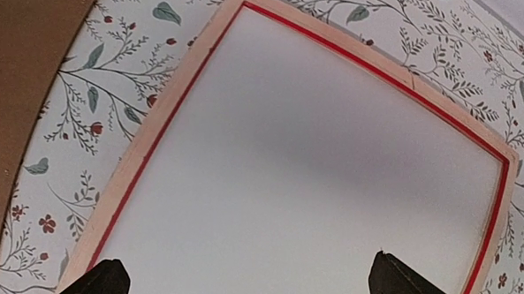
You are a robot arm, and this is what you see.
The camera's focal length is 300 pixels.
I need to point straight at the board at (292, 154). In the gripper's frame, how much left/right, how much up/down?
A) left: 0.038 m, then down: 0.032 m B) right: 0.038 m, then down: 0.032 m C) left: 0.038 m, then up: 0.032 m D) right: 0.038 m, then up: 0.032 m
B
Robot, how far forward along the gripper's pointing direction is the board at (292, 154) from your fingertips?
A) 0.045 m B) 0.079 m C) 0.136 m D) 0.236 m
C
